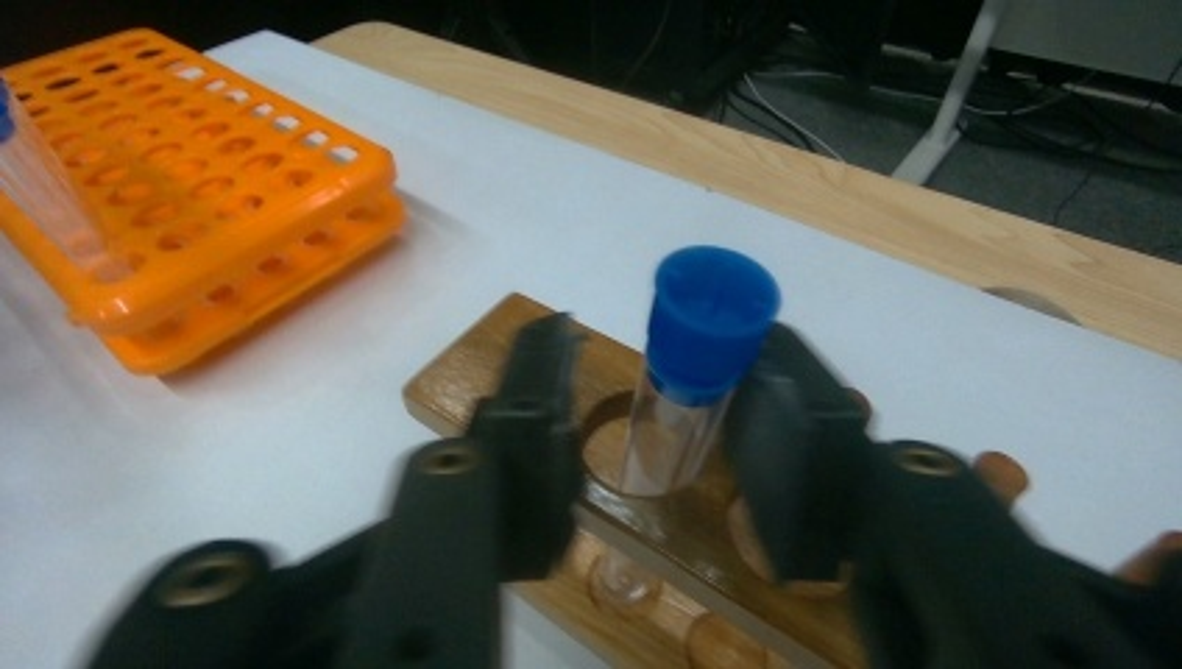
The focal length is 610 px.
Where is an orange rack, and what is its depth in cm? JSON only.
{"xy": [235, 190], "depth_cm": 23.8}
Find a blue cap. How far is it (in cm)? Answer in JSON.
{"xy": [715, 305], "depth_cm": 6.6}
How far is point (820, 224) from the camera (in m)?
0.32
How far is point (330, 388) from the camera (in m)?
0.23
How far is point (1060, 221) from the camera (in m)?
1.28
